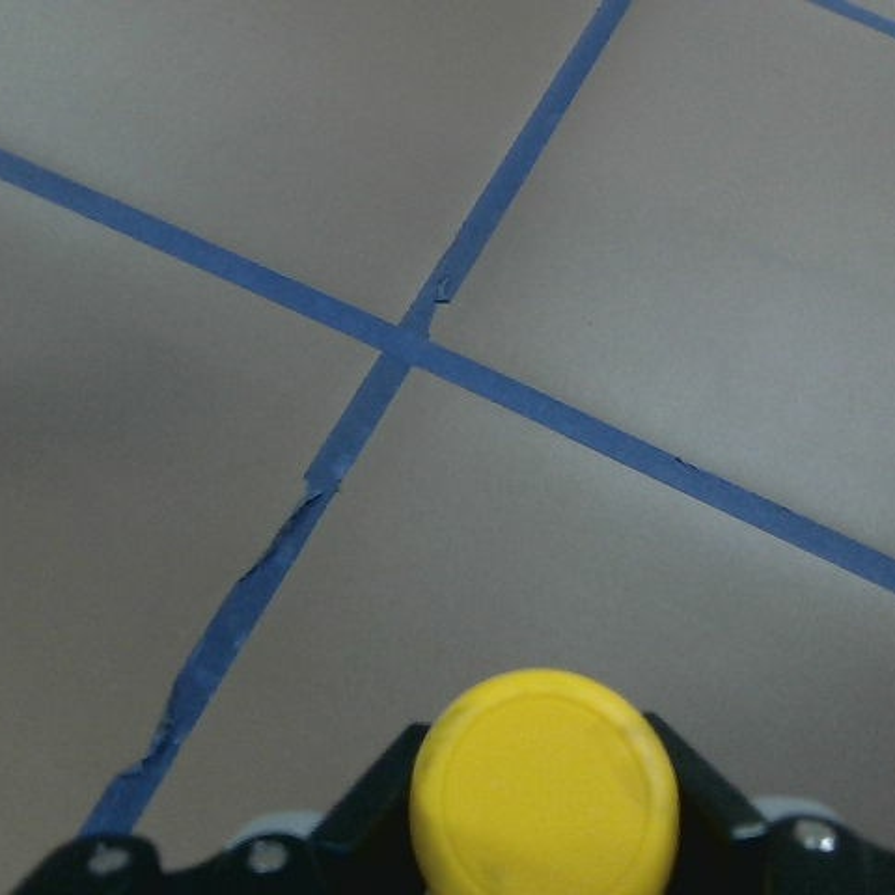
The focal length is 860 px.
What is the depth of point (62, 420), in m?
0.232
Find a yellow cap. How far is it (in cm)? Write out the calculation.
Pixel: (545, 782)
Edge pixels: (413, 782), (674, 782)
Span in pixels = 674 - 413 = 261 px
Real span ≈ 3.6 cm
Depth = focal length * real span / span in pixels = 860 * 3.6 / 261 = 11.9 cm
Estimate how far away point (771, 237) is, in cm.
29.5
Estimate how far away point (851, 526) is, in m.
0.249
